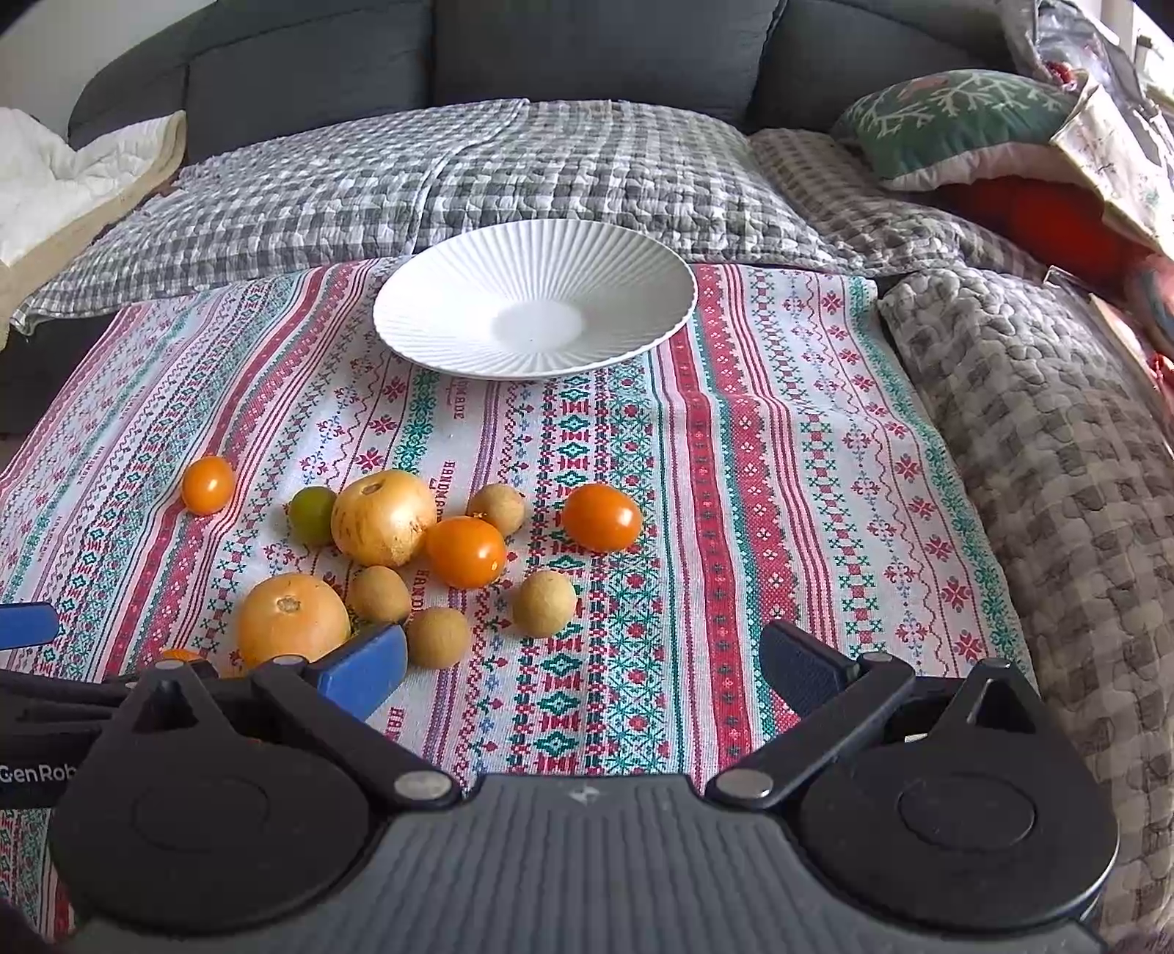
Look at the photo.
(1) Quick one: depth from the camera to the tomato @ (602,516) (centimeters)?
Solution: roughly 23.6 cm
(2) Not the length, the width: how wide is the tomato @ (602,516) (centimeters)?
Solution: roughly 3.6 cm
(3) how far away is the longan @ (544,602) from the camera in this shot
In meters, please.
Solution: roughly 0.212 m
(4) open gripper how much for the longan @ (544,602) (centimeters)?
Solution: roughly 2.9 cm
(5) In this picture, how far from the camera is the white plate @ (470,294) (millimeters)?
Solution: roughly 368 mm
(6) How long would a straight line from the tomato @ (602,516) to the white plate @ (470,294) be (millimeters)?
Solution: roughly 221 mm
